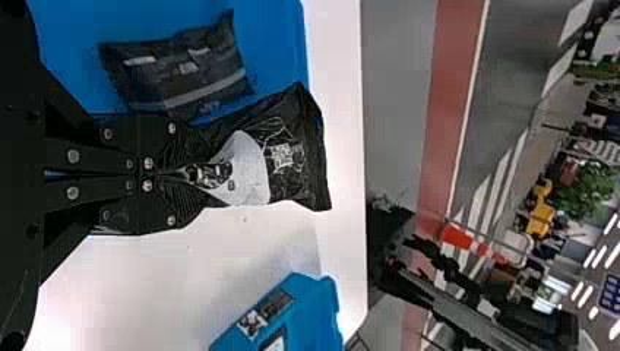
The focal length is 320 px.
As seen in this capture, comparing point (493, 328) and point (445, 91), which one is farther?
point (445, 91)

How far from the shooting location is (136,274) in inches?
13.77

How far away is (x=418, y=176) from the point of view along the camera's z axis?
9.260ft

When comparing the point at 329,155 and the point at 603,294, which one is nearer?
the point at 329,155

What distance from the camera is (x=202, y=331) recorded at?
45.3 cm

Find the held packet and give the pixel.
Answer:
(293, 157)

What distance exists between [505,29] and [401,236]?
2612 mm

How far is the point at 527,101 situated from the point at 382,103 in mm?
4392

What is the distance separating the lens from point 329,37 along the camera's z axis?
43.7cm

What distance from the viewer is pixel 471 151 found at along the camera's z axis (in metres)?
3.778

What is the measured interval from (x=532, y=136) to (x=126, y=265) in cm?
765.3

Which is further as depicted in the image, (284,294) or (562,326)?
(562,326)

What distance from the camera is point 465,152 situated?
360.6 cm

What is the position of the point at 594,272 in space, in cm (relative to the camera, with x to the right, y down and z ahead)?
(842.1, 292.5, 930.2)

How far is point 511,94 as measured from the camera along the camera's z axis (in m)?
4.203

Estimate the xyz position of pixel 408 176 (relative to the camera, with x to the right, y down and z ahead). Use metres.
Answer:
(0.831, 0.016, 2.673)

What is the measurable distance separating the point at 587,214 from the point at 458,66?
9.897 m

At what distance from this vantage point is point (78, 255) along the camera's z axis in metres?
0.299
